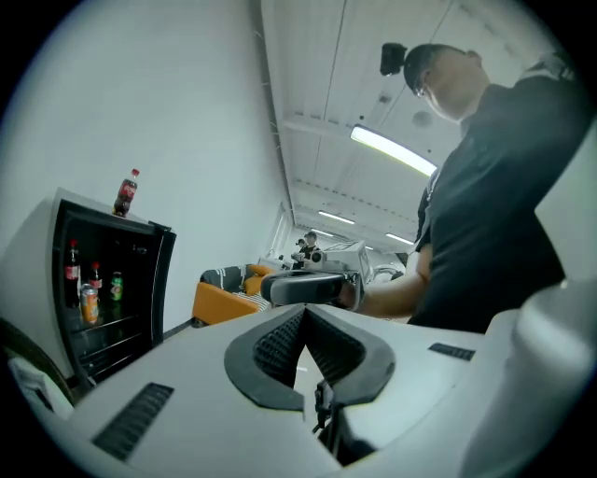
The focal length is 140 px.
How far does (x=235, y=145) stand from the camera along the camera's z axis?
1239 mm

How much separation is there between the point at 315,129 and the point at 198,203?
170.2 centimetres

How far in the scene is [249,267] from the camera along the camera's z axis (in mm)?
2384

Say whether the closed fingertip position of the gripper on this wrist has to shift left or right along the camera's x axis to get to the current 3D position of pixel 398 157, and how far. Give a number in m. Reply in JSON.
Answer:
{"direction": "right", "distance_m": 1.188}

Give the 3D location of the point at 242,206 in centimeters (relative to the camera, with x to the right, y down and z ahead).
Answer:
(-79.6, -42.8, 184.0)

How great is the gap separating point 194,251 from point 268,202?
1884mm

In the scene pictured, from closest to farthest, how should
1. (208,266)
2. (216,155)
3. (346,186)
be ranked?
(216,155) → (208,266) → (346,186)

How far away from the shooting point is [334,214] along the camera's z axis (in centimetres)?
439.5

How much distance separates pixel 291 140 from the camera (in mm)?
2217

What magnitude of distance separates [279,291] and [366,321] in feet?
0.279

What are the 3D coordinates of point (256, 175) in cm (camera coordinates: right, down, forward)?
(-65.2, -92.3, 195.4)

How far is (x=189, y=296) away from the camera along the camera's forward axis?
1128 millimetres

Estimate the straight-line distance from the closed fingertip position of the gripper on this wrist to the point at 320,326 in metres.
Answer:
0.025

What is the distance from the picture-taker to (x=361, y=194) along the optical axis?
3194mm

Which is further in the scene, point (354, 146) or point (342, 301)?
point (354, 146)

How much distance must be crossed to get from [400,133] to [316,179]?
2.091m

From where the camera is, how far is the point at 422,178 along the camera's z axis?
1912mm

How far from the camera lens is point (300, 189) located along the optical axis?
12.068 ft

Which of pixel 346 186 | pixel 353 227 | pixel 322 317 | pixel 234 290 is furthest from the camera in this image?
pixel 353 227

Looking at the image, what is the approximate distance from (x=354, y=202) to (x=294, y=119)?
2.494m

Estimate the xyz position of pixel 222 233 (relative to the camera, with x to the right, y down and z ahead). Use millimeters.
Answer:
(-917, -46, 1529)

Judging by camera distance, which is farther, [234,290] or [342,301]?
[234,290]

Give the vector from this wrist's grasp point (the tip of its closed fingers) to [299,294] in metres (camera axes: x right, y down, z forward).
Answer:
(-0.009, 0.005, 0.030)

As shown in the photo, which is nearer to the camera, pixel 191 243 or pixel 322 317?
pixel 322 317

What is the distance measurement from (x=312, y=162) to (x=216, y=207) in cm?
214.1

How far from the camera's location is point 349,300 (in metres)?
0.194

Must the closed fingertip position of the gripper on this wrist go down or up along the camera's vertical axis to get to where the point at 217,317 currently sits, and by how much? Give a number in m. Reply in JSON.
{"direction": "down", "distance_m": 0.756}
